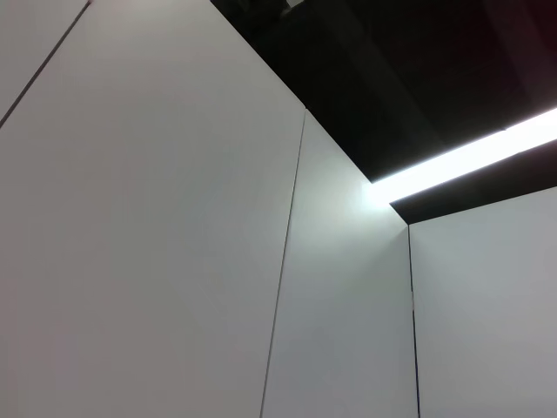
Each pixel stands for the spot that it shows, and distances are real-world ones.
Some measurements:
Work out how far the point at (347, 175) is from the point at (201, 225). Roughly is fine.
Approximately 47 centimeters.
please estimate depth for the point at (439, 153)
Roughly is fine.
That's 291 centimeters.
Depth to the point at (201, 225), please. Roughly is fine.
Maybe 64 centimeters.
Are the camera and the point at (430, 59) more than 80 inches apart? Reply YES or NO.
YES
